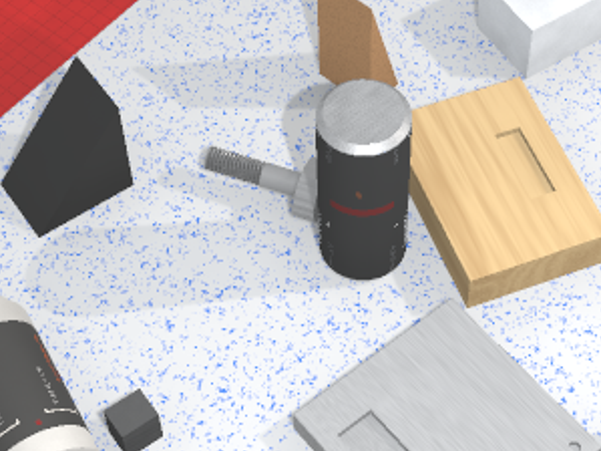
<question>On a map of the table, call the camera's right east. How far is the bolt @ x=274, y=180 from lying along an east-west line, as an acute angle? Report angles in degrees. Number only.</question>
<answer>22</answer>
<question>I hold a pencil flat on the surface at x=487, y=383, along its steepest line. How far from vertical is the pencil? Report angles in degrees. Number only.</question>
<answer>90</answer>
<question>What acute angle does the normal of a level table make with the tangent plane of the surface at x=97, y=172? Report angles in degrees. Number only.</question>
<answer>0</answer>
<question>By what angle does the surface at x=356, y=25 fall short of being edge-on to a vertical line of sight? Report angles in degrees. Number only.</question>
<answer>0</answer>
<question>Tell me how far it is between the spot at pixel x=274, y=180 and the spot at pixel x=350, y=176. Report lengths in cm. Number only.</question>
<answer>11</answer>
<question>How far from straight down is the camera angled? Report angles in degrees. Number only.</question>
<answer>34</answer>
